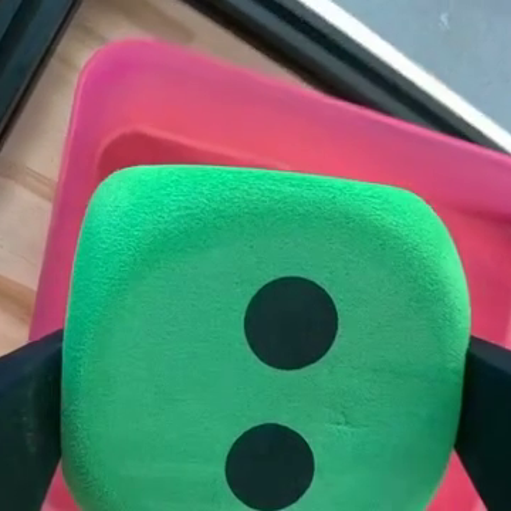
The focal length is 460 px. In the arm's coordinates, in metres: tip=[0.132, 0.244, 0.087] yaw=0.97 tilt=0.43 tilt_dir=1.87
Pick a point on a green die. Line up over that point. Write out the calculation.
Green die: pixel (268, 327)
Spot straight below the gripper: (256, 339)
Gap right in the picture ≈ -0.007 m (measured parallel to the ground, though from here the point appears right of the landing spot)
Gap up in the picture ≈ 0.007 m
Picture right, in the arm's axes = (cos(yaw), sin(yaw)) = (cos(0.97), sin(0.97)) = (0.565, 0.825)
Picture up, in the arm's axes = (-sin(yaw), cos(yaw)) = (-0.825, 0.565)
Move = gap right × picture right + gap up × picture up = -0.007 × (0.565, 0.825) + 0.007 × (-0.825, 0.565) = (-0.010, -0.002) m
Goal = tip + move = (0.132, 0.244) + (-0.010, -0.002) = (0.122, 0.242) m
Length of the move = √((-0.010)² + (-0.002)²) = 0.010 m
Lined up already (within 0.02 m)? 0.010 < 0.02, so yes
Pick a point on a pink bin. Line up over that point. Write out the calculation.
Pink bin: pixel (173, 107)
Spot straight below the gripper: (256, 339)
Gap right in the picture ≈ -0.004 m
Gap up in the picture ≈ 0.080 m
Picture right, in the arm's axes = (cos(yaw), sin(yaw)) = (cos(0.97), sin(0.97)) = (0.565, 0.825)
Picture up, in the arm's axes = (-sin(yaw), cos(yaw)) = (-0.825, 0.565)
Move = gap right × picture right + gap up × picture up = -0.004 × (0.565, 0.825) + 0.080 × (-0.825, 0.565) = (-0.068, 0.042) m
Goal = tip + move = (0.132, 0.244) + (-0.068, 0.042) = (0.064, 0.286) m
Length of the move = √((-0.068)² + 0.042²) = 0.080 m
Lined up already (within 0.02 m)? 0.080 ≥ 0.02, so no
